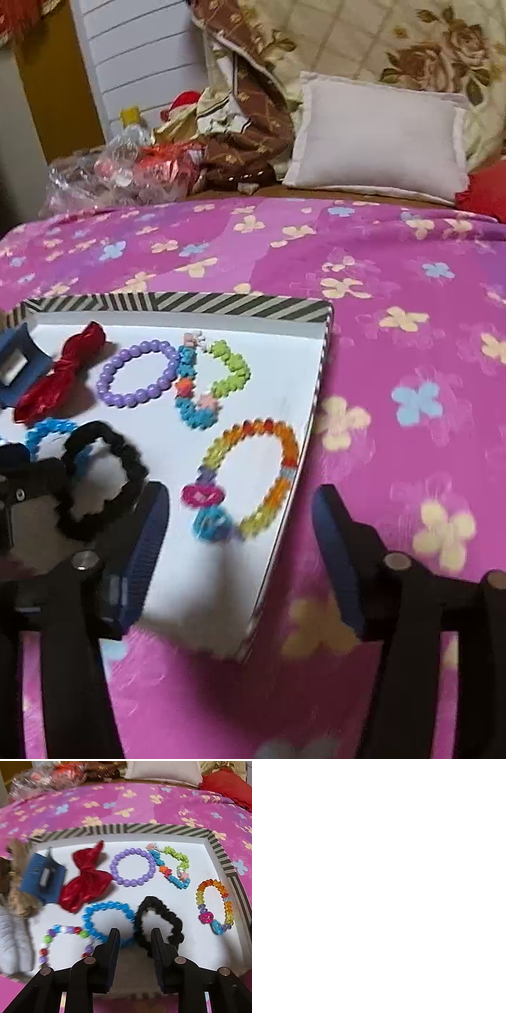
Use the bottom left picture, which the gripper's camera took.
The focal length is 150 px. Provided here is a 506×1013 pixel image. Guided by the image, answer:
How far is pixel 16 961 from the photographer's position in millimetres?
116

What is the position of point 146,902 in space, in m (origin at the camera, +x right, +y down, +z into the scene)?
(0.023, 0.018, 0.164)

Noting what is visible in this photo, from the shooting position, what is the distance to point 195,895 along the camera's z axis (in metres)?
0.18

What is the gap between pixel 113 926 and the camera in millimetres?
167

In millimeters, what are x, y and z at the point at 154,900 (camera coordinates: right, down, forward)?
(32, 16, 165)

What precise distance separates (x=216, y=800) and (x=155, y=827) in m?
0.34

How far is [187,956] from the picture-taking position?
143 mm

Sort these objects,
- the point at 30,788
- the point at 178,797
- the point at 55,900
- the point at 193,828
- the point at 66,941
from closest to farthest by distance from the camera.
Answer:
the point at 66,941 → the point at 55,900 → the point at 193,828 → the point at 178,797 → the point at 30,788

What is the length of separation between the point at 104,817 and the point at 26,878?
20.1cm

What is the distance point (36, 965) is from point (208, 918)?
0.22m

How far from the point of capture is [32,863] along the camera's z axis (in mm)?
171

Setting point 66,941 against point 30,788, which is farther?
point 30,788

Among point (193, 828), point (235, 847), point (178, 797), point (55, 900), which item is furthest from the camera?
point (178, 797)

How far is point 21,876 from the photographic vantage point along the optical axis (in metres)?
0.17

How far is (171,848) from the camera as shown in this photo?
8.84 inches

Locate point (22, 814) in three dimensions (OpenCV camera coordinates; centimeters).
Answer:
(-37.9, -26.5, 39.5)

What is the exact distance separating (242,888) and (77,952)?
219 millimetres

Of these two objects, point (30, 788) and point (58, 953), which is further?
point (30, 788)

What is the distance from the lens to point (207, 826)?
0.29m

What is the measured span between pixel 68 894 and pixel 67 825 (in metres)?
0.21

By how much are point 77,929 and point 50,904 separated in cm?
6.1

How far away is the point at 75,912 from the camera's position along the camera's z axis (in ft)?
0.59

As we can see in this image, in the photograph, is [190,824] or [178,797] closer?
[190,824]
